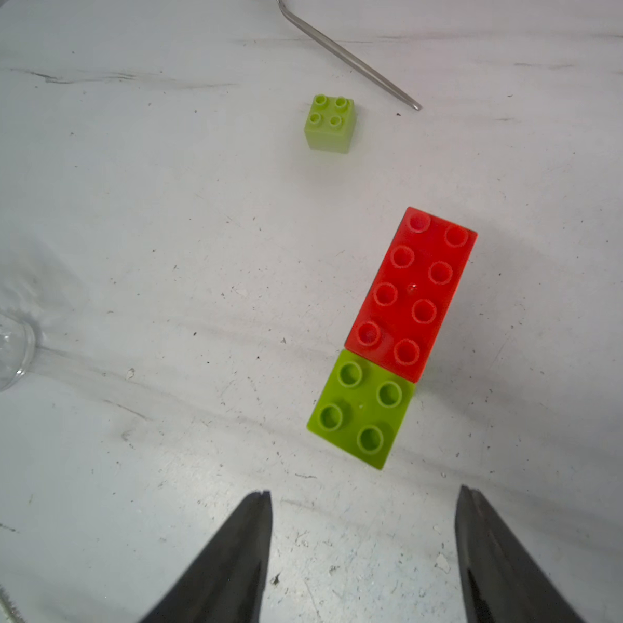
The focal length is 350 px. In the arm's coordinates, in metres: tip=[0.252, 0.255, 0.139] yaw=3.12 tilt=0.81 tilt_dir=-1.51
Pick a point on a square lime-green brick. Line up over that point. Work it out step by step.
Square lime-green brick: at (364, 411)
Going straight down, the gripper lands at: (382, 476)
Gap right in the picture ≈ -0.003 m
Gap up in the picture ≈ 0.027 m
Picture right, in the arm's axes = (cos(yaw), sin(yaw)) = (cos(3.12), sin(3.12)) = (-1.000, 0.022)
Picture up, in the arm's axes = (-sin(yaw), cos(yaw)) = (-0.022, -1.000)
Move = gap right * picture right + gap up * picture up = -0.003 * (-1.000, 0.022) + 0.027 * (-0.022, -1.000) = (0.002, -0.027) m
Target = tip + move = (0.252, 0.255) + (0.002, -0.027) = (0.254, 0.228) m
Distance to move = sqrt(0.002^2 + (-0.027)^2) = 0.027 m
Lined up before the move (within 0.02 m)? 0.027 >= 0.02, so no
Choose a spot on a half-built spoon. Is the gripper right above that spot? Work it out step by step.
Half-built spoon: at (409, 294)
Going straight down, the gripper lands at: (382, 476)
Gap right in the picture ≈ 0.016 m
Gap up in the picture ≈ 0.068 m
Picture right, in the arm's axes = (cos(yaw), sin(yaw)) = (cos(3.12), sin(3.12)) = (-1.000, 0.022)
Picture up, in the arm's axes = (-sin(yaw), cos(yaw)) = (-0.022, -1.000)
Move = gap right * picture right + gap up * picture up = 0.016 * (-1.000, 0.022) + 0.068 * (-0.022, -1.000) = (-0.017, -0.068) m
Target = tip + move = (0.252, 0.255) + (-0.017, -0.068) = (0.235, 0.187) m
Distance to move = sqrt((-0.017)^2 + (-0.068)^2) = 0.070 m
Lined up (within 0.02 m)? 0.070 >= 0.02, so no
